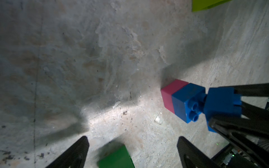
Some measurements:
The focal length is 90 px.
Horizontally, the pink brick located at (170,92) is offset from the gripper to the right.
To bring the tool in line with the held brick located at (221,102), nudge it right.
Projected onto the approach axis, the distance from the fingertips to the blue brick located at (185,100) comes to 3 cm.
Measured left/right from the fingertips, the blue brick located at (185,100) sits 6 cm right.
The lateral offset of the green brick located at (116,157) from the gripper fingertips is 2 cm left.
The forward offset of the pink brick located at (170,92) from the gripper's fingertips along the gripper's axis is 4 cm.
